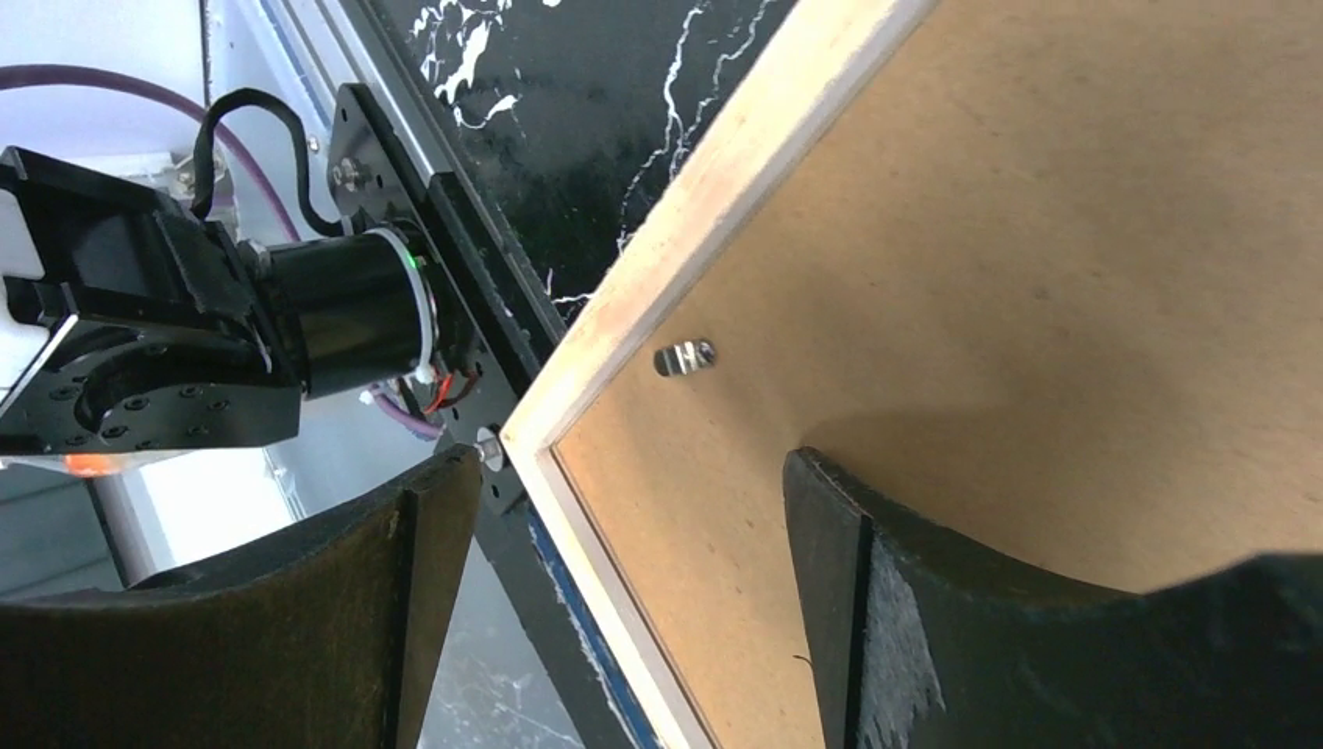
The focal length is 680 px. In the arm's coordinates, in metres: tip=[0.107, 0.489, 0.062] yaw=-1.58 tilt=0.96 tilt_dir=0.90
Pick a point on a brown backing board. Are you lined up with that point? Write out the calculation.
Brown backing board: at (1008, 308)
Spot straight below the gripper: (727, 421)
Offset right in the image ≈ 0.062 m
Offset up in the image ≈ 0.041 m
Image right, in the arm's axes = (cos(yaw), sin(yaw)) = (cos(-1.58), sin(-1.58)) = (-0.009, -1.000)
Image up, in the arm's axes = (-sin(yaw), cos(yaw)) = (1.000, -0.009)
Move = offset right × image right + offset up × image up = 0.062 × (-0.009, -1.000) + 0.041 × (1.000, -0.009) = (0.040, -0.062) m
Goal = tip + move = (0.107, 0.489) + (0.040, -0.062) = (0.147, 0.427) m
Length of the move = √(0.040² + (-0.062)²) = 0.074 m
Lined up (within 0.02 m)? 0.074 ≥ 0.02, so no
